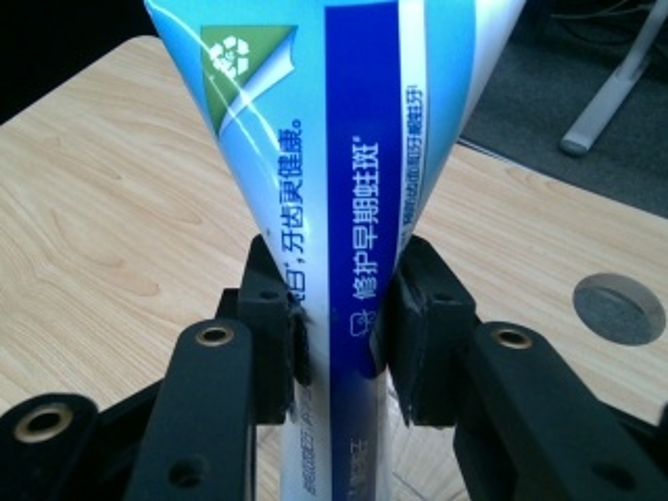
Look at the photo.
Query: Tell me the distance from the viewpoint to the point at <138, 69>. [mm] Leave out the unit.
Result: 473
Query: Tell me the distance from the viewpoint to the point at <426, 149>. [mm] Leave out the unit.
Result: 71
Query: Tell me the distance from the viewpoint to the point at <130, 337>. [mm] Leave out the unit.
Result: 292
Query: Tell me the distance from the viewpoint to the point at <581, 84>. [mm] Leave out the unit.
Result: 1423
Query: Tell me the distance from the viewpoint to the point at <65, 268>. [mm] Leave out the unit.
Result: 326
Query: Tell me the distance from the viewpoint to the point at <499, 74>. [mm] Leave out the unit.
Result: 1476
